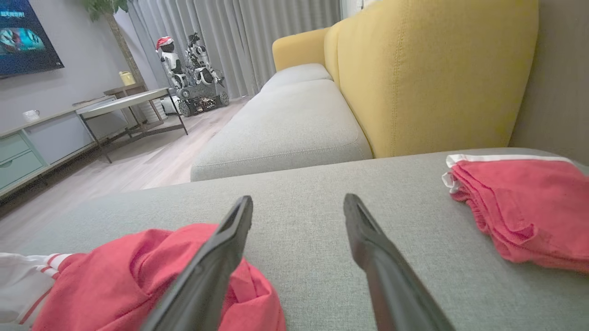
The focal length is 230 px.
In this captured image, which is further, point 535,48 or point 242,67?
point 242,67

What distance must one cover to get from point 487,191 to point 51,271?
1.527ft

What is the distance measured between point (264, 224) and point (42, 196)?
2.396m

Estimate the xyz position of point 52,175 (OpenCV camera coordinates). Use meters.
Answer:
(-2.391, -0.083, 2.133)

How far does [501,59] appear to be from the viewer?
17.20 inches

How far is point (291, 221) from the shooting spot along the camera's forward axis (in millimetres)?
316

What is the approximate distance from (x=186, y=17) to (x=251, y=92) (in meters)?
1.378

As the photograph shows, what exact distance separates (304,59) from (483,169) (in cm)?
280.7

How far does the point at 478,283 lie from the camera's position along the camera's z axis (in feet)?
0.668

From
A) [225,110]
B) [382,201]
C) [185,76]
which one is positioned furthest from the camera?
[185,76]

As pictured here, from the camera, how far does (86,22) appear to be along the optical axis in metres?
2.544

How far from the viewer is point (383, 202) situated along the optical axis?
0.318m

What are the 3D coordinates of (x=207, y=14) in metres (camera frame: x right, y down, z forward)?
(-1.267, -2.470, 3.216)

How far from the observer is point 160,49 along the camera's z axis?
3202mm

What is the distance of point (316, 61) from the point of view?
8.637 ft

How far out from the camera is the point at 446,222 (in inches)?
10.61

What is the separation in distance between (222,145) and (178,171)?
99.9cm

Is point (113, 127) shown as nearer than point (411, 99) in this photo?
No

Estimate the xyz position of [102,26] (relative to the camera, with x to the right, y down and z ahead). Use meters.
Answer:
(-2.456, -2.020, 2.759)

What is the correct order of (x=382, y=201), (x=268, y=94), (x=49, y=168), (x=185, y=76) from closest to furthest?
(x=382, y=201), (x=268, y=94), (x=49, y=168), (x=185, y=76)

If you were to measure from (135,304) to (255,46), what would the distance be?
3923mm

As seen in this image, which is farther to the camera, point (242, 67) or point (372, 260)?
point (242, 67)

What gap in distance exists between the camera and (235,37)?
3357mm
